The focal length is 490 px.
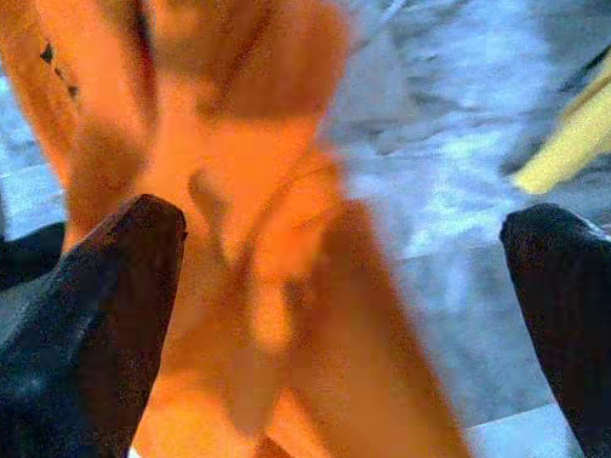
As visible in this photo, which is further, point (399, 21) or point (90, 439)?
point (399, 21)

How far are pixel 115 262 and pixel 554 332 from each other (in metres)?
0.07

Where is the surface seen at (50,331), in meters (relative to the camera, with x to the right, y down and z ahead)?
(-0.031, 0.012, 0.060)

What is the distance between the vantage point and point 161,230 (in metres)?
0.09

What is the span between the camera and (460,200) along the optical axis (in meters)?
0.91

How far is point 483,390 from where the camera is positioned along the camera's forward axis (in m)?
0.81

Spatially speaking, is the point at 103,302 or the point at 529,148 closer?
the point at 103,302

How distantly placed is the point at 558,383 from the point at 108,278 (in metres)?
0.07

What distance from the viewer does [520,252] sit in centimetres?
9.3

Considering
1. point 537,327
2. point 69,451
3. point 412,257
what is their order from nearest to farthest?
point 69,451, point 537,327, point 412,257

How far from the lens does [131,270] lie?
0.07 m

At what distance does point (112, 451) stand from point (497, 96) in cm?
107.9

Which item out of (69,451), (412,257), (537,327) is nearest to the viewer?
(69,451)

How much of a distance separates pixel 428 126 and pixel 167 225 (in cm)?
92.2

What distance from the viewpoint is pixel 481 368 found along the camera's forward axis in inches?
32.18

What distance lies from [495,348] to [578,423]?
0.82 m

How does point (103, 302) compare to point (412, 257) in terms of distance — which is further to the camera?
point (412, 257)

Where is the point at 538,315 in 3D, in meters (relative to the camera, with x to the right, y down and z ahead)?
(0.042, 0.016, 0.089)

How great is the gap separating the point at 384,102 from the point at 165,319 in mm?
915

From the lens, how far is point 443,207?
2.957ft

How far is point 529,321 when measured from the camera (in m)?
0.09

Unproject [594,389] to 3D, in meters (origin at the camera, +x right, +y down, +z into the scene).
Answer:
(0.043, 0.024, 0.073)

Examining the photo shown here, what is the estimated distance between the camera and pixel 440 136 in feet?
3.12
